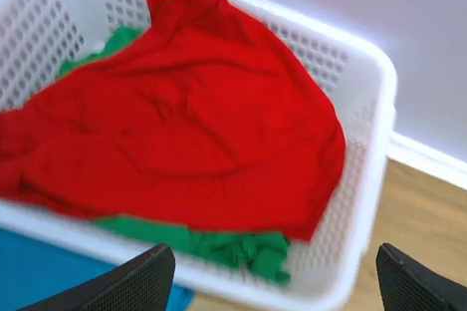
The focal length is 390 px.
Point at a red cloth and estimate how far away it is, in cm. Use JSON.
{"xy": [201, 129], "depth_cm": 36.3}
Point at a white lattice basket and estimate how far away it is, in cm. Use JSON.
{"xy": [40, 14], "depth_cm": 34.6}
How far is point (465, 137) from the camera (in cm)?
44.3
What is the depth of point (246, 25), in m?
0.358
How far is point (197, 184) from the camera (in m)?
0.357
